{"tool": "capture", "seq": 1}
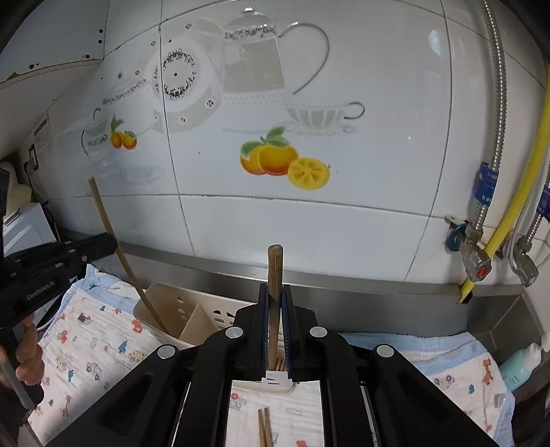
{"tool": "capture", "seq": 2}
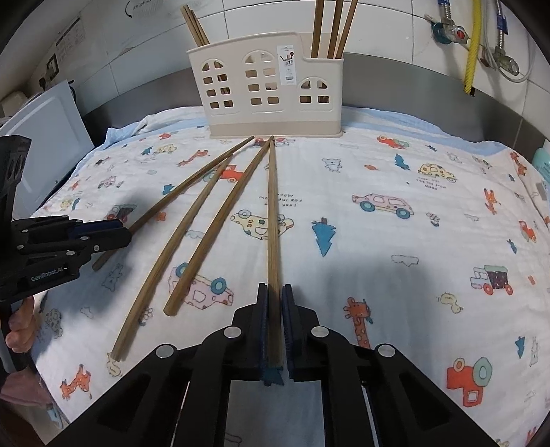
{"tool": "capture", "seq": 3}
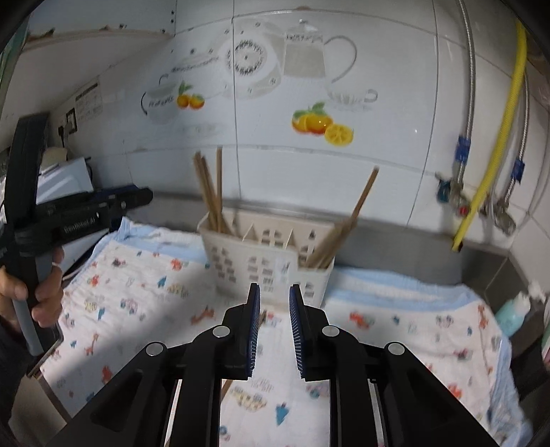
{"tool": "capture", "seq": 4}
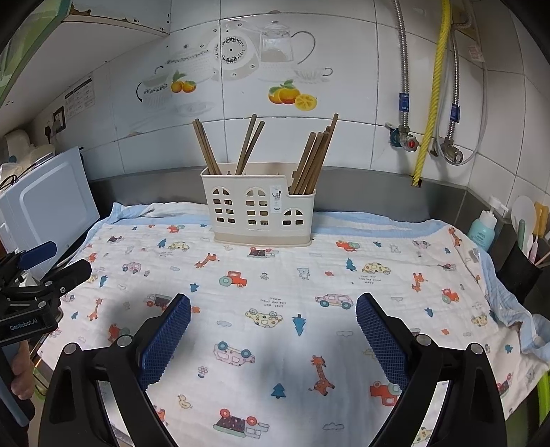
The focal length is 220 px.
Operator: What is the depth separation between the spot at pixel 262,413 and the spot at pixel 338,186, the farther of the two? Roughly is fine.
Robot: 30 cm
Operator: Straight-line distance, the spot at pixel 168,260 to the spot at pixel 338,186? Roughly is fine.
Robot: 39 cm
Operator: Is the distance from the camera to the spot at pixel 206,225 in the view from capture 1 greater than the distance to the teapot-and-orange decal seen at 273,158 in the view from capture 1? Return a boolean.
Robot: true
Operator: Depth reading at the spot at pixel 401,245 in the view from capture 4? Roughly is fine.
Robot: 40 cm
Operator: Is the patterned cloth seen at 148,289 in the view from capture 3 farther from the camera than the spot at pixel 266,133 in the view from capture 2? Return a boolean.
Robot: true
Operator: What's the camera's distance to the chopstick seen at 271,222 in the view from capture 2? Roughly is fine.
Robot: 16 cm
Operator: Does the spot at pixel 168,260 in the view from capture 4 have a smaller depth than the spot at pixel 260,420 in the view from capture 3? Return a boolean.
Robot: false
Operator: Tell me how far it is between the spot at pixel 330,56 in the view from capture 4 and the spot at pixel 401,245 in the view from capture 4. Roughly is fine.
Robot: 42 cm
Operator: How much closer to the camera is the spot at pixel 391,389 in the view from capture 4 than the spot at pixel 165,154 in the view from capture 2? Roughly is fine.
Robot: 12 cm
